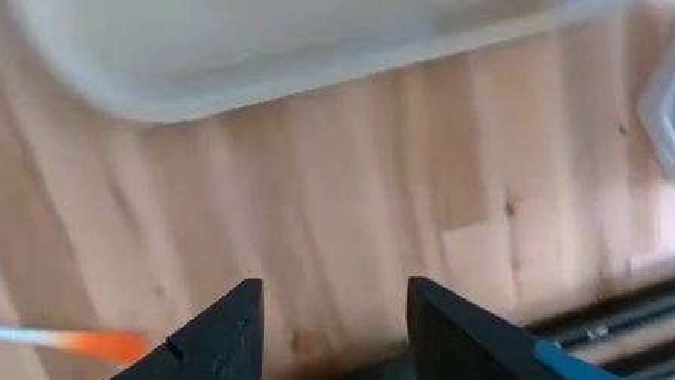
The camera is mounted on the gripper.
The 3D distance between point x=543, y=61 and point x=124, y=217 comes to 11 in.
Point x=43, y=267 is at a depth of 11 in.
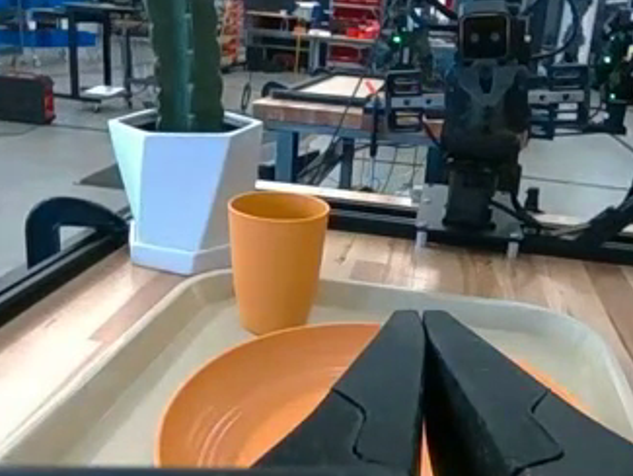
The 3D distance between point x=12, y=301 and point x=234, y=412 comes to 10 in.
Point x=316, y=53 is at a depth of 198 in.
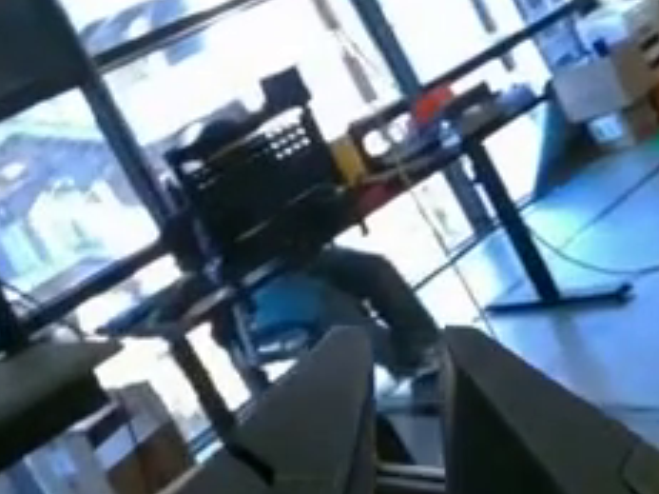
The 3D distance between point x=1, y=326 and point x=489, y=361 comes to 61 in.
Point x=81, y=224 is at a depth of 152 in.
